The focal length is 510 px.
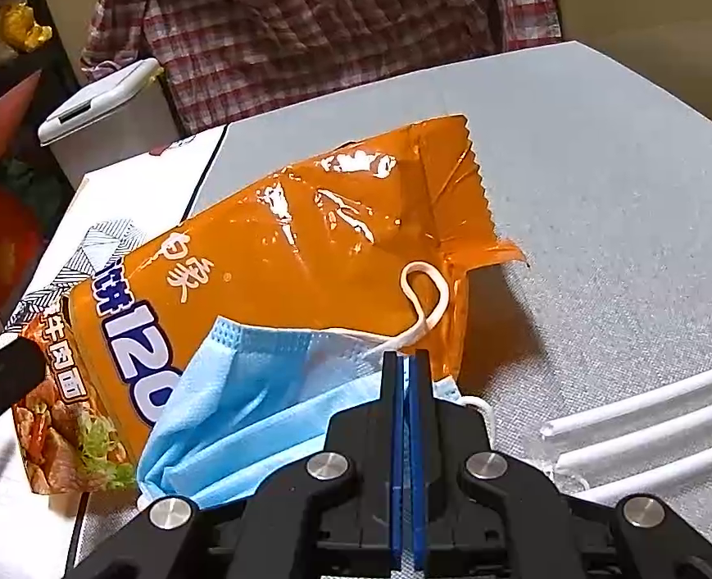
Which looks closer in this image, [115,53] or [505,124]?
[505,124]

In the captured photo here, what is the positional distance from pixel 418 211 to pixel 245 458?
0.107m

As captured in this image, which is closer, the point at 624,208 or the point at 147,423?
the point at 147,423

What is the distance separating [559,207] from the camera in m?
0.245

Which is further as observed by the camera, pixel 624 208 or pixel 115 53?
pixel 115 53

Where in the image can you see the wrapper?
(305,266)

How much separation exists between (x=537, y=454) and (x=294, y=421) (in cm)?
8.0

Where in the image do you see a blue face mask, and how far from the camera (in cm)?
(257, 405), 15.0 cm

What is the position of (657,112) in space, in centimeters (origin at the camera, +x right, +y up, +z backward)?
(20.9, 12.1, -29.0)

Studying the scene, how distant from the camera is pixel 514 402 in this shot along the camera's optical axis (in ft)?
0.566

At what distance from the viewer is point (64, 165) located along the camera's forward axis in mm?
739

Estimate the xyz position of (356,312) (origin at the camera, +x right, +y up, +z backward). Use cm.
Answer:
(0.0, -0.8, -17.6)

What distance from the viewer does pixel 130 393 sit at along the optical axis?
172 millimetres

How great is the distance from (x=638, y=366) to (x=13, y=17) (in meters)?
1.103

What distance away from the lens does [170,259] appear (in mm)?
185

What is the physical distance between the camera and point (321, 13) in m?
0.804

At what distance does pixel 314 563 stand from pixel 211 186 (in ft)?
1.123

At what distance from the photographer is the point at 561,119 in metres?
0.313

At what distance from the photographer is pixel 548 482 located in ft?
0.243
